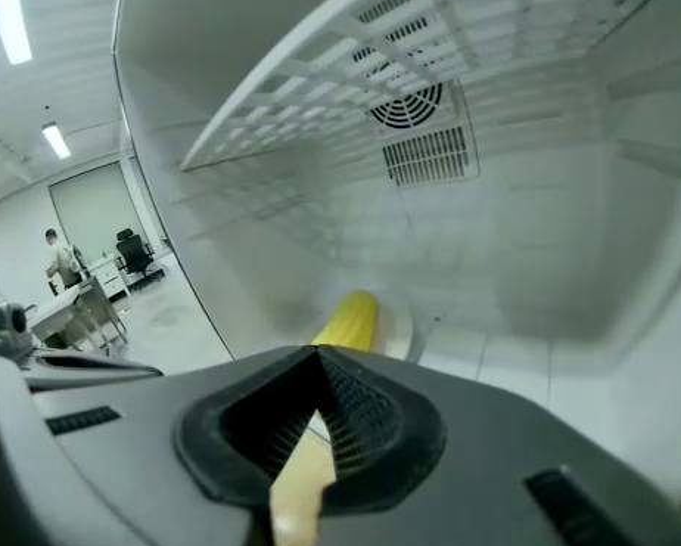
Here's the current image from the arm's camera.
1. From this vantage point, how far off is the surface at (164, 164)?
0.171 meters
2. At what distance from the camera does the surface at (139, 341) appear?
1.838 meters
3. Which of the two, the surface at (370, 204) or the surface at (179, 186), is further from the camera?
the surface at (370, 204)
